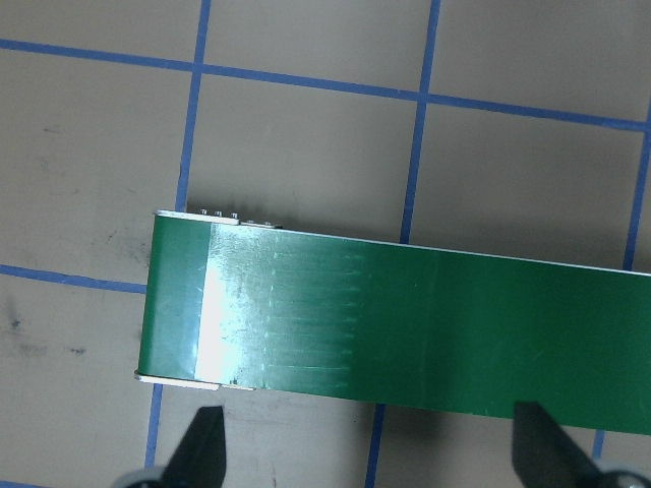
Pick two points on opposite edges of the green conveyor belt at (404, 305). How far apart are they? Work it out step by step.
Actual size ≈ 14.6 cm
Edges: (393, 403), (412, 247)
Apparent size = sqrt((412 - 393)^2 + (403 - 247)^2) = 157 px
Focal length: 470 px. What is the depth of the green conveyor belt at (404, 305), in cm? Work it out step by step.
Depth = focal length * actual size / apparent size = 470 * 14.6 / 157 = 43.7 cm
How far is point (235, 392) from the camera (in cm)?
51.2
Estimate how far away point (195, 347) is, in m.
0.438
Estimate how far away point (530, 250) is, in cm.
50.8
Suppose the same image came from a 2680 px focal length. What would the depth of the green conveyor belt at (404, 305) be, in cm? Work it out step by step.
Depth = focal length * actual size / apparent size = 2680 * 14.6 / 157 = 249.2 cm
